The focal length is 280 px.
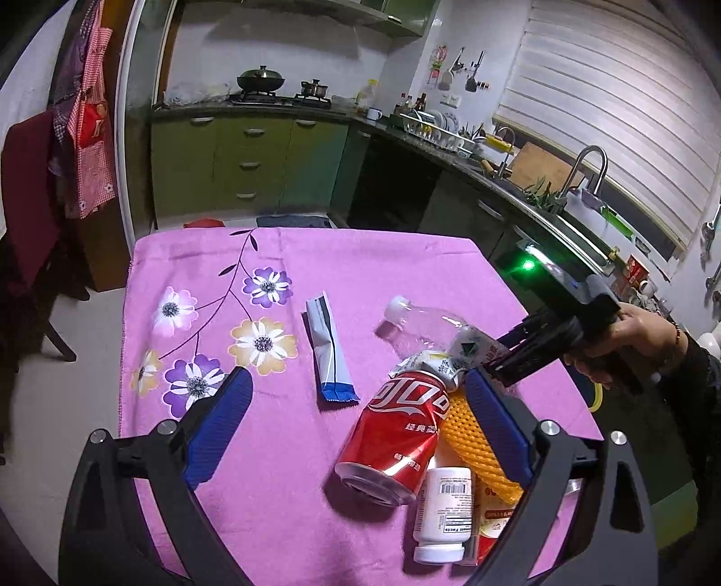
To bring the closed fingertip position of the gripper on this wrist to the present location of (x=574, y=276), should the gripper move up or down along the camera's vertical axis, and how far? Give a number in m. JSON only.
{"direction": "up", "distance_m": 0.052}

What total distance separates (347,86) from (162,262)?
226.5cm

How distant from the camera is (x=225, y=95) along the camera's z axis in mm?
1354

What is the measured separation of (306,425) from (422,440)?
0.344 ft

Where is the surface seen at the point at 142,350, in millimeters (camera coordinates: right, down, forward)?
(-225, 58, 221)

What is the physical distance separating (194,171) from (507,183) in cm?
172.7

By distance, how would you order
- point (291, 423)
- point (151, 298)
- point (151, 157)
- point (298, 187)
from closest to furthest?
point (291, 423) → point (151, 298) → point (151, 157) → point (298, 187)

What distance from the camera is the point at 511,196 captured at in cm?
89.6

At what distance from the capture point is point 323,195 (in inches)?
75.56

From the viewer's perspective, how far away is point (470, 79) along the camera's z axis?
130.5 centimetres

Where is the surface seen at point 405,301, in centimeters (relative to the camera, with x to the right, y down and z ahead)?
(5.8, 0.7, 33.4)

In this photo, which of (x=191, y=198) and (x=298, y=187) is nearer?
(x=191, y=198)

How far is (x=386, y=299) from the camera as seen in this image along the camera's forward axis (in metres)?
0.377

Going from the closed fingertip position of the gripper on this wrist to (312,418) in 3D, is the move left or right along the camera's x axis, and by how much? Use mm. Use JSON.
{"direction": "left", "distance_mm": 40}

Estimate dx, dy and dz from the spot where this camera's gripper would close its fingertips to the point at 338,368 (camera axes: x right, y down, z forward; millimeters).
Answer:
(-19, 35, 129)

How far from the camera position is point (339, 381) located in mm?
252

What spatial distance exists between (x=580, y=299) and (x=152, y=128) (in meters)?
1.794

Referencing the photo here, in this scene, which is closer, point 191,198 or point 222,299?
point 222,299

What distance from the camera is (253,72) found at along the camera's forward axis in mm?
1215

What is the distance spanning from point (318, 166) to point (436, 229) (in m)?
0.998

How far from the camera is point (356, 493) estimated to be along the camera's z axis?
0.182 meters

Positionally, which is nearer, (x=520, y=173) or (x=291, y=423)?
(x=291, y=423)

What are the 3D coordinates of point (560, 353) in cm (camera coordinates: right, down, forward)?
(16.6, 4.7, 18.0)

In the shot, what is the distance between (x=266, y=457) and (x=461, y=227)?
109.3 centimetres

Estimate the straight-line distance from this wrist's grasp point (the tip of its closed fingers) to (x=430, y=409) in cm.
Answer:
10.3

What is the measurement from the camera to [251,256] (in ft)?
1.166

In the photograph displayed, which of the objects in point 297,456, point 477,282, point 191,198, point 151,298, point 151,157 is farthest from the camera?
point 191,198
